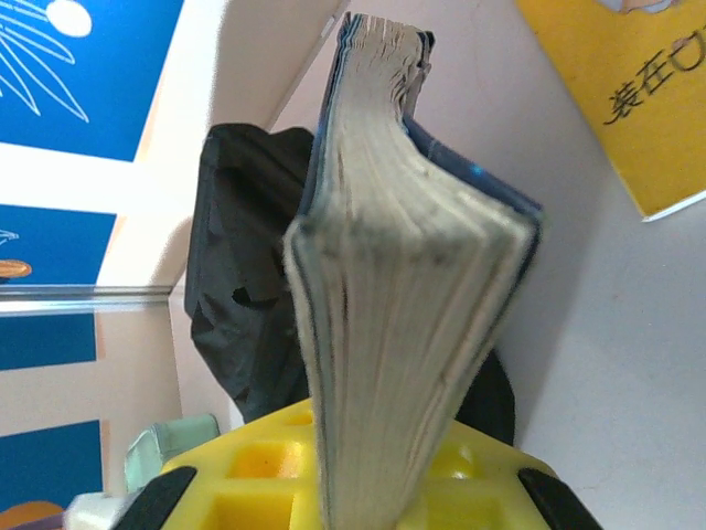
Compute the depth of the surface at x=602, y=381 in camera coordinates. Measure in centimetres. Say it as you would aloud.
twenty-three centimetres
how far the surface at x=502, y=134 from the surface at x=255, y=409
Measure in centimetres. Say it as you would aloud.
thirty-one centimetres
I want to know how far the surface at x=502, y=134 is from the camera. Measure in centimetres. Say it as you would aloud.
twenty-eight centimetres
